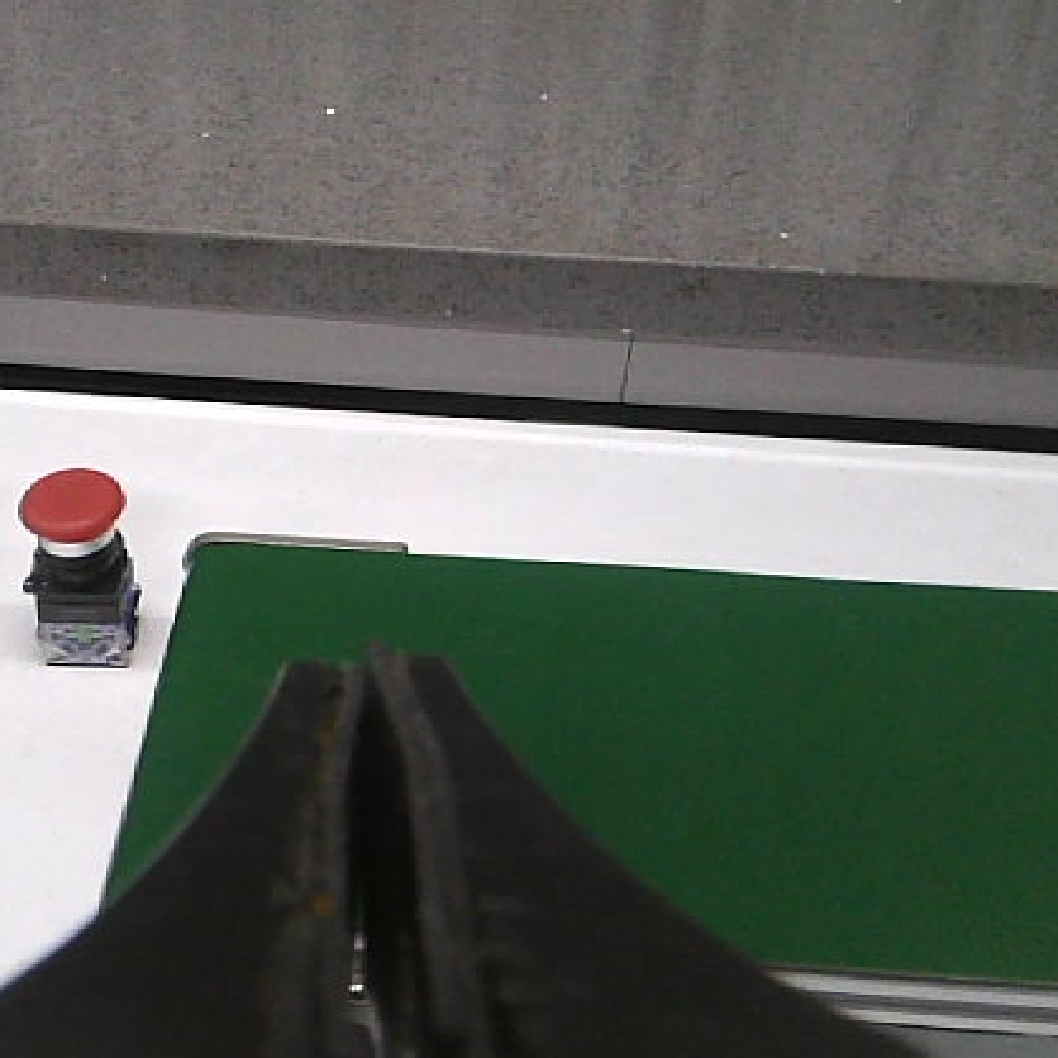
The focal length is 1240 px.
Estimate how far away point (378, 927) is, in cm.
11.2
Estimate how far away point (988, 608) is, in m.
0.431
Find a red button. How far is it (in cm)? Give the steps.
Location: (77, 504)
Opposite edges: (18, 506), (122, 506)
Apparent span = 122 - 18 = 104 px
True span ≈ 3.8 cm
Depth = focal length * true span / apparent span = 1240 * 3.8 / 104 = 45.3 cm
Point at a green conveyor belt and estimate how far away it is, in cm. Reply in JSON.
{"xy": [902, 778], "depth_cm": 37.4}
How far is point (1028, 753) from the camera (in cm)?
38.2
